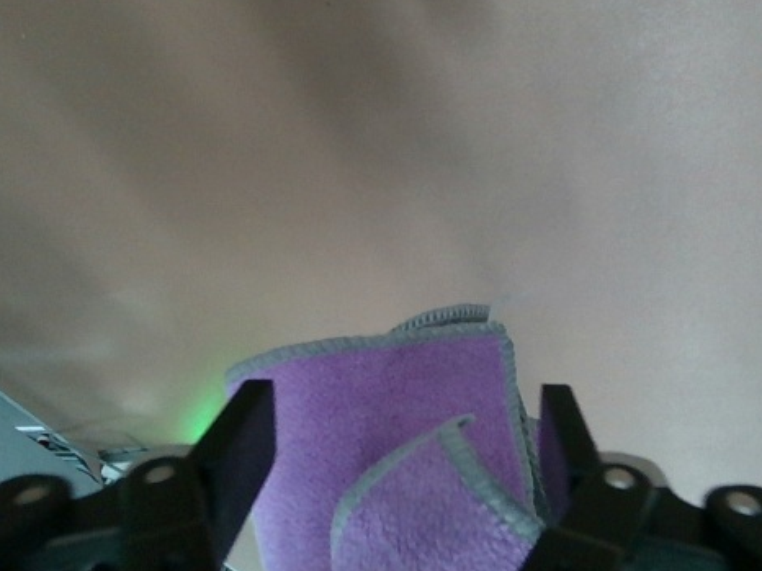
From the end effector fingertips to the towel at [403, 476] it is 1.1 cm.
